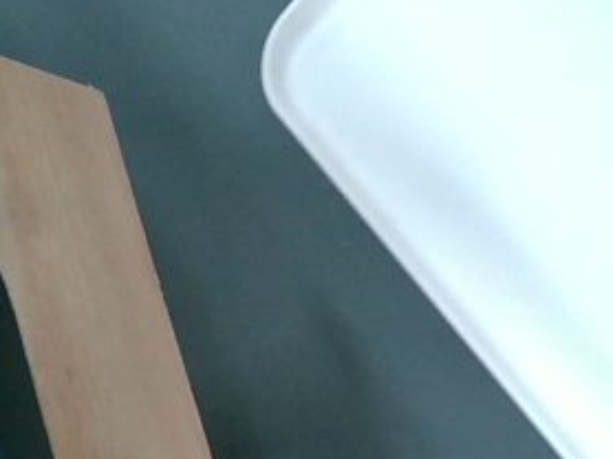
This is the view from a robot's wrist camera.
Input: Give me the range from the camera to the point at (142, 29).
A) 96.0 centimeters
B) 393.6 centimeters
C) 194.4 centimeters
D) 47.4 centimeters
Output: D
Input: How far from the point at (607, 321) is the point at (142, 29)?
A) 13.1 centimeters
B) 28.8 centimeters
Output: B
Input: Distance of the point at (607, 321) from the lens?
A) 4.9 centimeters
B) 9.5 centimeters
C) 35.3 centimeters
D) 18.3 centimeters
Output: C
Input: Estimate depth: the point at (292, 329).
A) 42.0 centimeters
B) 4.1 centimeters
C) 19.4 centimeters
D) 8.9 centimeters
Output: A
